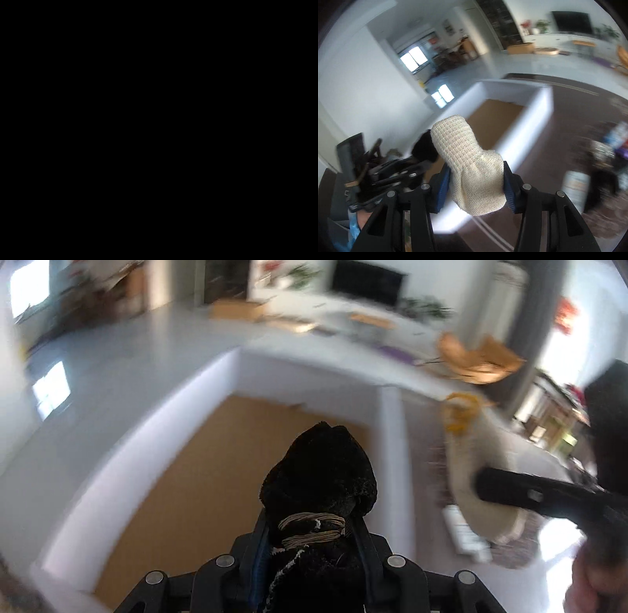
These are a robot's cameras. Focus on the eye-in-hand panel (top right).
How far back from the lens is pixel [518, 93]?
About 37.8 cm.
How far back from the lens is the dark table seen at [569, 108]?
About 30.7 cm.
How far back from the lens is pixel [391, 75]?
About 139.4 cm.
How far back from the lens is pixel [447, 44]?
About 347.4 cm.
